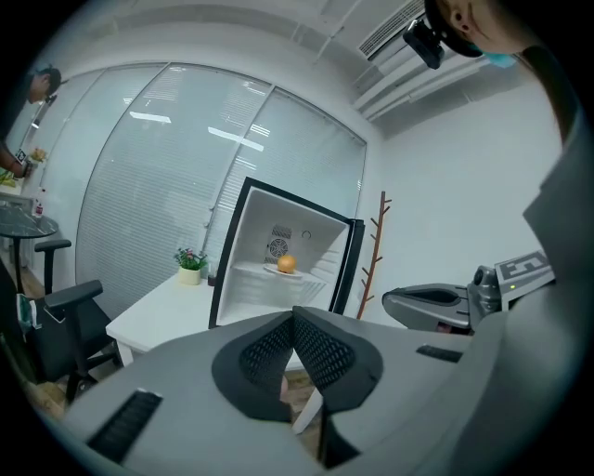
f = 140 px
> Please tell me the depth of pixel (336, 261) as seen from the camera. Spell it out.
Fifty centimetres.
> Has pixel (324, 156) got more than 200 centimetres of space between it and the camera?
No.
> Distance of pixel (218, 127) from camera < 200 centimetres?
Yes.
> How much larger is the depth of pixel (251, 114) than that of pixel (225, 270)? Spell it out.
Forty-five centimetres.
> distance from camera to pixel (175, 235)? Spell it out.
Sixty-seven centimetres.
> Estimate the true distance between pixel (251, 114) and pixel (213, 136). Spell it out.
Thirty-three centimetres.
